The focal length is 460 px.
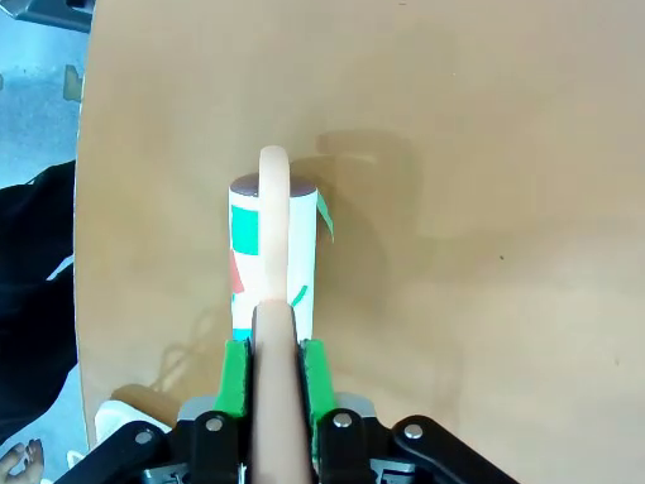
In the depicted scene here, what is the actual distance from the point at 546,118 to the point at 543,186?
0.116 ft

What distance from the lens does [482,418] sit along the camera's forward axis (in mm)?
276

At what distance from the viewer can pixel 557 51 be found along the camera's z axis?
191 mm

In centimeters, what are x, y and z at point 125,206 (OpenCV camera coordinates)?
(-13.4, -2.4, 29.3)

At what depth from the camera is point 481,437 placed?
28.2 centimetres

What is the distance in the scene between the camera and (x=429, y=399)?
0.923 ft

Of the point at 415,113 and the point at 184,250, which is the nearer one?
the point at 415,113

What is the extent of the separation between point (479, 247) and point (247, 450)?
0.177 m

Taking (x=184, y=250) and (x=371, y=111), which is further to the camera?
(x=184, y=250)

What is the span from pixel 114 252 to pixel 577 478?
1.268 ft

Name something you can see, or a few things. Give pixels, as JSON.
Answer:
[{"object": "lint roller", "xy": [271, 254]}]

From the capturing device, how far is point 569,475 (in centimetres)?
27.5

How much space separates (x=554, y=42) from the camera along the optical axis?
190 mm

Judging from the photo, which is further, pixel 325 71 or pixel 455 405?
pixel 455 405

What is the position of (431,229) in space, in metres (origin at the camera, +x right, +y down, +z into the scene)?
(0.059, -0.007, 0.243)

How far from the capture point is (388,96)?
223mm

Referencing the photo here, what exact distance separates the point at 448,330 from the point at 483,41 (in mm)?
162

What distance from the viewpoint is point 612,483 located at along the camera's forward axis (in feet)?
0.877
